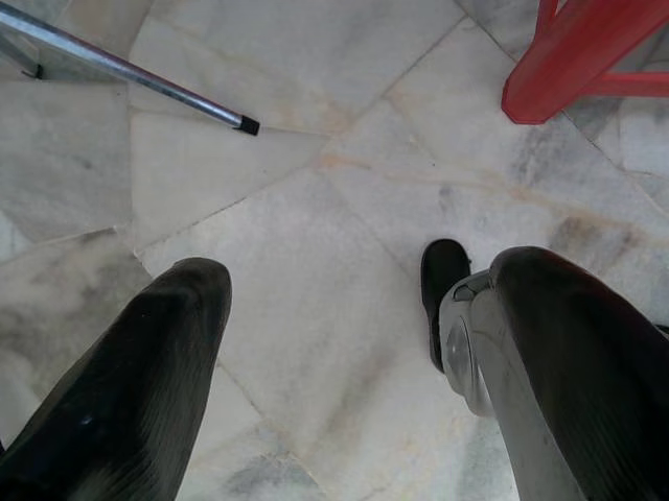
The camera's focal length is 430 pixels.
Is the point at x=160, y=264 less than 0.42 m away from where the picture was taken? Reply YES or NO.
NO
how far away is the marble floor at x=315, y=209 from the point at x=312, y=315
0.162 m
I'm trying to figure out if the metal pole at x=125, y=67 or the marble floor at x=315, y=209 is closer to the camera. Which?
the metal pole
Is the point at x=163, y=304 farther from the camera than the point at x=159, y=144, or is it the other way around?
the point at x=159, y=144
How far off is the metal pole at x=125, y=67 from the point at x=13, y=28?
0.107 m
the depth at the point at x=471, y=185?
0.620 m
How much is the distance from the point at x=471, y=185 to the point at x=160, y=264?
0.497 m
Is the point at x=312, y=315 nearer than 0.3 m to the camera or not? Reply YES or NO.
NO
